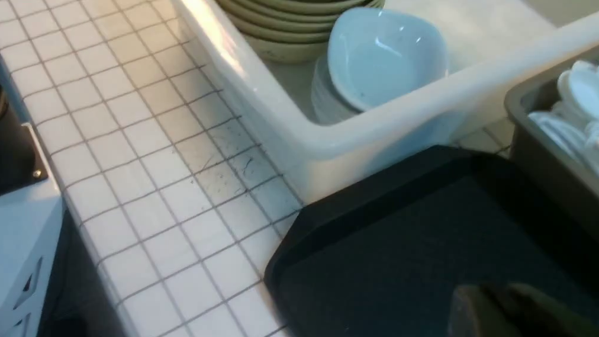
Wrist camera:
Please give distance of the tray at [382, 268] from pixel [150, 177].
24 cm
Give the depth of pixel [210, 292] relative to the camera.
46 cm
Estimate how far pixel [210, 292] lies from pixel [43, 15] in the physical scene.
42 cm
